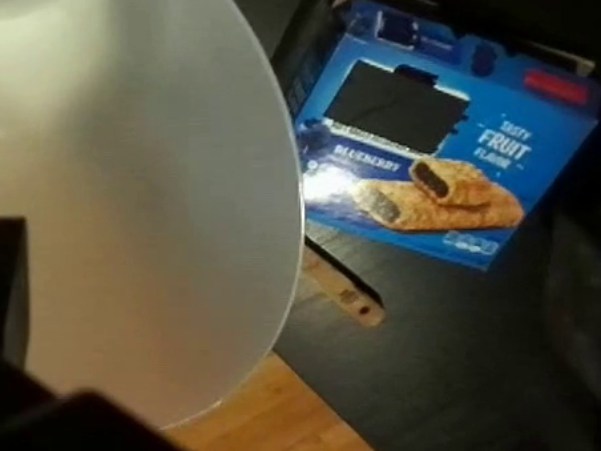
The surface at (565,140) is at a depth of 0.723 meters.
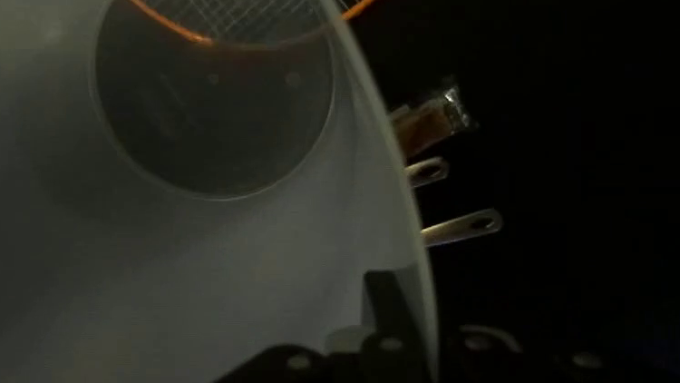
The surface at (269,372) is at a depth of 0.114 meters.
